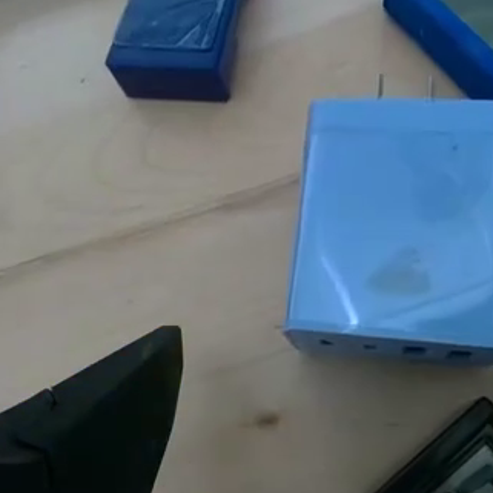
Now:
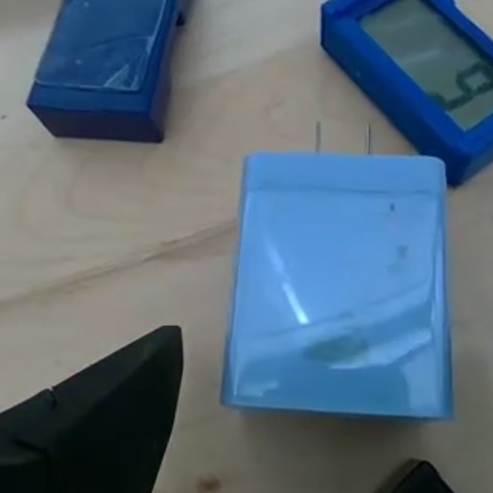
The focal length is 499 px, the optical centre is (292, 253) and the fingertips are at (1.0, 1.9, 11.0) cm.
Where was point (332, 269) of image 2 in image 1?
[395, 204]
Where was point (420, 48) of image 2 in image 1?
[485, 5]
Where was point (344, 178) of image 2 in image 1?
[408, 120]
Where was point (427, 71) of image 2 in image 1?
[492, 26]
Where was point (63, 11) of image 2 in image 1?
out of view
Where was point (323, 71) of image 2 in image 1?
[385, 33]
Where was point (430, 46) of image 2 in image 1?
out of view
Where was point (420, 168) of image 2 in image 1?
[483, 111]
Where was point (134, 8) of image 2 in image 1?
out of view
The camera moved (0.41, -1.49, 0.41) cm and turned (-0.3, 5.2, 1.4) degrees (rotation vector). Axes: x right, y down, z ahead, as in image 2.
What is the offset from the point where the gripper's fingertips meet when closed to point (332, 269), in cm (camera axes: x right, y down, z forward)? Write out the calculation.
Same point in image 1: (395, 204)
Lens distortion: small
Without the rotation = (395, 204) rotated by (0.3, -5.2, -1.4) degrees = (347, 200)
Shift in y = 200 - 269 = -69 px
Pixels from centre = 200 - 253 = -53 px
Depth = (focal length * move down - pixels from centre * move ahead) / shift = (499 * (-1.49) - (-53) * 0.41) / (-69) = (-743.51 - (-21.73)) / (-69) = -721.78 / (-69) = 10.5 cm
Right of the camera = (x - centre x) * depth / focal length = (332 - 292) * 10.5 / 499 = 0.8 cm
Down from the camera = (y - centre y) * depth / focal length = (269 - 253) * 10.5 / 499 = 0.3 cm
From the fingertips = (right, down, depth) - fingertips = (0.8, 0.3, 10.5) - (1.0, 1.9, 11.0) = (-0.2, -1.6, -0.5) cm
Between the fingers? maybe
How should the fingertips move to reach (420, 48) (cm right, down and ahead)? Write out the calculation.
Same point in image 1: (485, 5)
Lens distortion: small
Without the rotation = (485, 5) rotated by (0.3, -5.2, -1.4) degrees = (429, 5)
Shift in y = 5 - 48 = -43 px
Pixels from centre = 5 - 253 = -248 px
Depth = (focal length * move down - pixels from centre * move ahead) / shift = (499 * (-1.49) - (-248) * 0.41) / (-43) = (-743.51 - (-101.68)) / (-43) = -641.83 / (-43) = 14.9 cm
Right of the camera = (x - centre x) * depth / focal length = (420 - 292) * 14.9 / 499 = 3.8 cm
Down from the camera = (y - centre y) * depth / focal length = (48 - 253) * 14.9 / 499 = -6.1 cm
From the fingertips = (right, down, depth) - fingertips = (3.8, -6.1, 14.9) - (1.0, 1.9, 11.0) = (2.8, -8.0, 3.9) cm
Between the fingers? no
